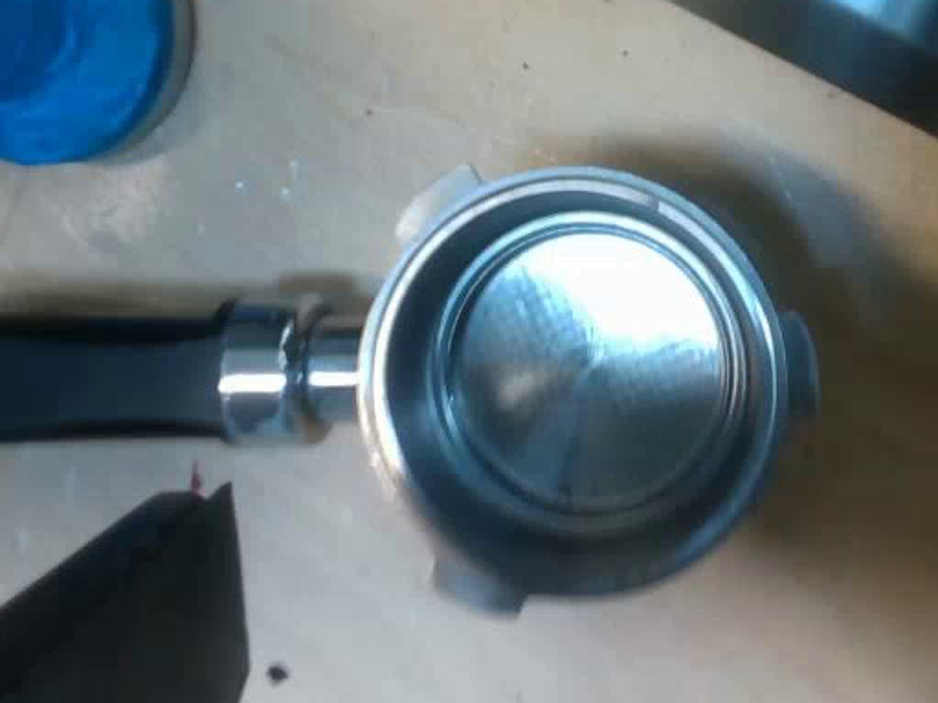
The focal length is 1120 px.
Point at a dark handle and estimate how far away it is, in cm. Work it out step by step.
Location: (79, 377)
Edge pixels: (113, 320), (115, 434)
Size in pixels = sqrt((115 - 113)^2 + (434 - 320)^2) = 114 px
Physical size: about 1.9 cm
Distance = focal length * physical size / size in pixels = 1120 * 1.9 / 114 = 18.7 cm
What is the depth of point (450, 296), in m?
0.165
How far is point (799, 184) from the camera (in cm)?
18.6
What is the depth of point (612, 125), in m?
0.191
